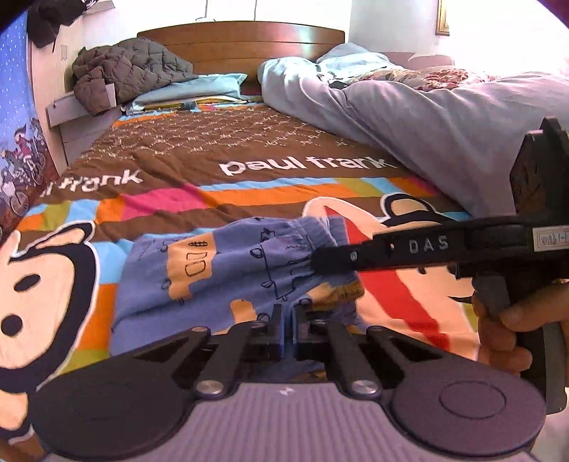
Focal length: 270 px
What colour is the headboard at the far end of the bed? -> The headboard is brown.
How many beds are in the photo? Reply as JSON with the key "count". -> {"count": 1}
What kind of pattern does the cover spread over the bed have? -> It has large cartoon faces with big round eyes, along with stripes and lettering.
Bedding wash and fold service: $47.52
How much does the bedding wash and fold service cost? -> The bedding wash and fold service costs $47.52.
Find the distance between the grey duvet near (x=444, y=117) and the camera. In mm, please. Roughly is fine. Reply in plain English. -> Somewhere near 399 mm.
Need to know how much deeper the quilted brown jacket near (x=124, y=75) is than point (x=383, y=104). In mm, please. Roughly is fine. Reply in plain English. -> I'd say 343 mm.
